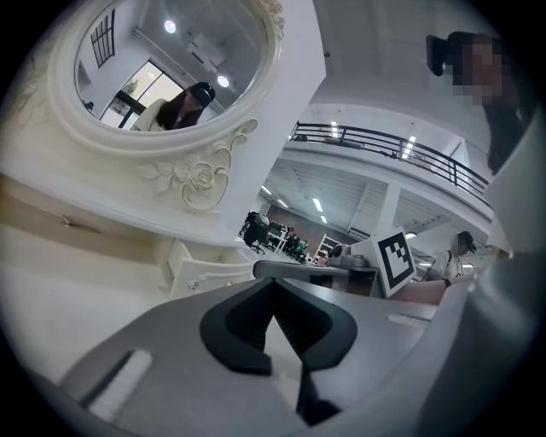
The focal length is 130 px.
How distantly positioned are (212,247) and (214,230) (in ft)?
0.39

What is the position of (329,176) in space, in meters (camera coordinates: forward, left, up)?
(2.975, -1.402, 1.034)

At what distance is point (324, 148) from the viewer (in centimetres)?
243.7

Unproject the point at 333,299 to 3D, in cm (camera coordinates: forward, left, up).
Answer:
(6.8, -3.8, -5.1)

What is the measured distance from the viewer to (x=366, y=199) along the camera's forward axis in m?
2.95

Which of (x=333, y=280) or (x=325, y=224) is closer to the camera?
(x=333, y=280)

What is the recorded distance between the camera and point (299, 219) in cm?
523.7

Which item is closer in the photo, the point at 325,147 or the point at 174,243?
the point at 174,243

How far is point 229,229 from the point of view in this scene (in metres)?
0.47

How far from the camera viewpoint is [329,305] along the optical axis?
0.06m

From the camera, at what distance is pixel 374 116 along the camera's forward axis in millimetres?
2961

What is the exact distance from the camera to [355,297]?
67mm

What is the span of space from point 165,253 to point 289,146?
3.19m

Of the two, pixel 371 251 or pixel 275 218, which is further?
pixel 275 218

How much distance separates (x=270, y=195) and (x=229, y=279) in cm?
472.7

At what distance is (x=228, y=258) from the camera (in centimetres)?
30.4

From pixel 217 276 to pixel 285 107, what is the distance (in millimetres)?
641
